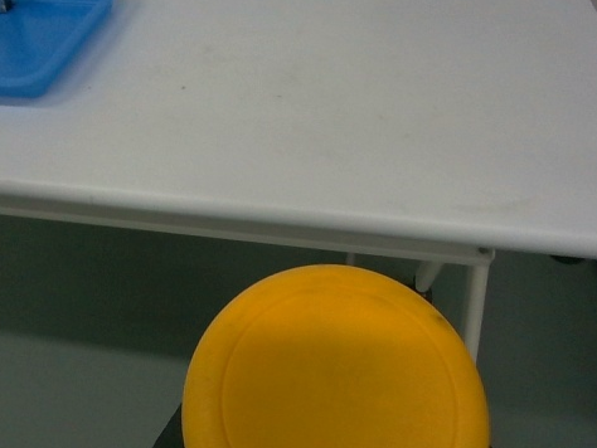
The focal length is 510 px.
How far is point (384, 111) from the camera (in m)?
0.484
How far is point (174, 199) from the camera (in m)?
0.420
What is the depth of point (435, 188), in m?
0.414
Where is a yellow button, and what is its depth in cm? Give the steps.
Location: (338, 400)
Edge pixels: (183, 400), (486, 400)
Size in the image = 486 - 183 = 303 px
True size: about 4.0 cm
Distance from the camera = focal length * true size / size in the image = 510 * 4.0 / 303 = 6.7 cm
